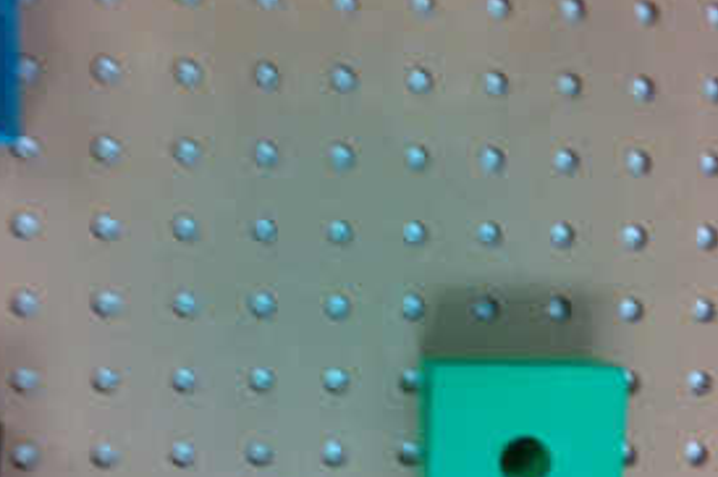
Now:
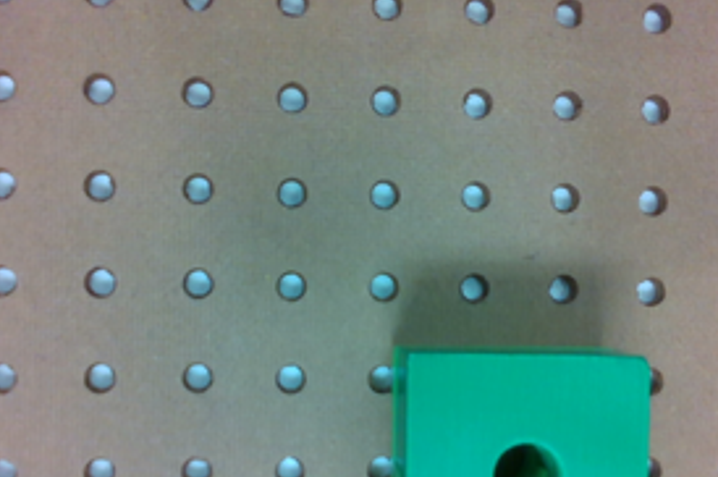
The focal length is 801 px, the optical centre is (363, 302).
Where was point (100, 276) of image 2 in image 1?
[184, 299]
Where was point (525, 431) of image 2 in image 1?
[524, 425]
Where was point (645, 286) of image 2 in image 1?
[628, 307]
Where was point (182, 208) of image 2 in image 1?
[250, 246]
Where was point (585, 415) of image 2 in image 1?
[574, 417]
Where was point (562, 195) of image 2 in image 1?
[560, 232]
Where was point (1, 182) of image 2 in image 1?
[104, 223]
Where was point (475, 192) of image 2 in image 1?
[489, 231]
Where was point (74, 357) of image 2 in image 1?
[163, 364]
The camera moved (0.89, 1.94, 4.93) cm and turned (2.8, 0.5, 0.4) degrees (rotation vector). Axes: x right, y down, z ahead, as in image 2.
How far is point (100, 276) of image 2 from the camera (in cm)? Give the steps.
Same point in image 1: (184, 299)
Lens distortion: small
Corrected for the turn = (184, 299) rotated by (-2.8, -0.5, -0.4) degrees = (177, 339)
Disparity in x = 177 − 100 = 77 px
Pixels from centre = 177 − 363 = -186 px
Depth = (focal length × move right − pixels from centre × move ahead) ÷ disparity = (801 × 0.89 − (-186) × 4.93) ÷ 77 = (712.89 − (-916.98)) ÷ 77 = 1629.87 ÷ 77 = 21.2 cm
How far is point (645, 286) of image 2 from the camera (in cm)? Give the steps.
Same point in image 1: (628, 307)
Lens distortion: small
Corrected for the turn = (628, 307) rotated by (-2.8, -0.5, -0.4) degrees = (621, 344)
Disparity in y = 344 − 286 = 58 px
Pixels from centre = 344 − 302 = 42 px
Depth = (focal length × move down − pixels from centre × move ahead) ÷ disparity = (801 × 1.94 − 42 × 4.93) ÷ 58 = (1553.94 − 207.06) ÷ 58 = 1346.88 ÷ 58 = 23.2 cm
